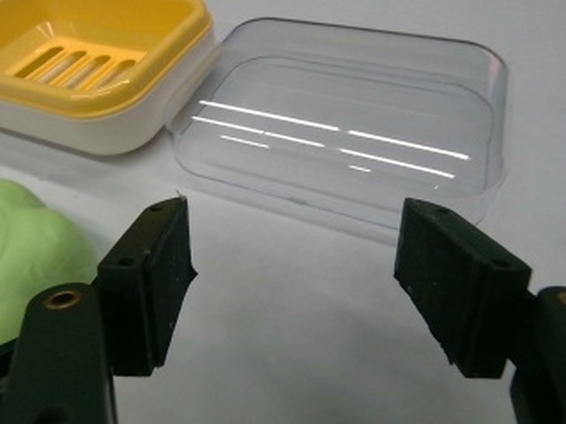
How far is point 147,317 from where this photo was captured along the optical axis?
0.069m

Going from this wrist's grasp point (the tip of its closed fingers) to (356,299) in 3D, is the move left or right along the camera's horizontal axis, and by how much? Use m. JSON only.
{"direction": "right", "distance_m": 0.021}

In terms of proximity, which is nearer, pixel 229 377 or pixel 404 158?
pixel 229 377

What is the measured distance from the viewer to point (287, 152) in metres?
0.167

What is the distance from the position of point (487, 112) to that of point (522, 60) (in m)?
0.052

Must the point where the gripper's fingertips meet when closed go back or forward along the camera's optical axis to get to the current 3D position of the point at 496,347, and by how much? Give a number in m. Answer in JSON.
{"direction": "back", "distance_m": 0.040}

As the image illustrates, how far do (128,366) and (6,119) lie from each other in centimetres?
15.3

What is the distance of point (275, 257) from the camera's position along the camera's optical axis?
13.6cm

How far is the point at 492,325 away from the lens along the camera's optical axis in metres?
0.072

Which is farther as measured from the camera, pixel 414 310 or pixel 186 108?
pixel 186 108

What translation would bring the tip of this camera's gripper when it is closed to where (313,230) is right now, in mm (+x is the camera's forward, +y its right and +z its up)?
(29, 9, 0)

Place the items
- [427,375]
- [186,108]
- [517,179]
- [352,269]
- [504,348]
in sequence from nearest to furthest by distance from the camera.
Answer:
[504,348], [427,375], [352,269], [517,179], [186,108]

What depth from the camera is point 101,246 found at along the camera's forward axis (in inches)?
5.53

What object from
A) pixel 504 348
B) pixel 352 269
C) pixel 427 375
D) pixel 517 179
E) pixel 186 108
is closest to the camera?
pixel 504 348

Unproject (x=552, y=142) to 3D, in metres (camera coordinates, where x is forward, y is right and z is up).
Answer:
(0.166, 0.113, 0.029)

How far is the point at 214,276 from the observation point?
132 millimetres

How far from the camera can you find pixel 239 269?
13.4cm

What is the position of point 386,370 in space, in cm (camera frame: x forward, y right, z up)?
(11.2, 2.9, -4.5)

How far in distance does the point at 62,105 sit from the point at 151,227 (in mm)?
96

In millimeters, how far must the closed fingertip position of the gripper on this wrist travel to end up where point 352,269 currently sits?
32

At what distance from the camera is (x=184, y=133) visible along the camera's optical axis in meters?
0.178

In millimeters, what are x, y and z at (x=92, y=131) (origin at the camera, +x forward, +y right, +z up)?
(150, -77, 32)

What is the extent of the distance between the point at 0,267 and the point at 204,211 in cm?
7.0

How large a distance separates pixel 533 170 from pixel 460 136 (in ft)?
0.099

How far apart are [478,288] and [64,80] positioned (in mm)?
215

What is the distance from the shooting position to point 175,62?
163 millimetres

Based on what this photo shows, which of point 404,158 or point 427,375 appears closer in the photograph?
point 427,375
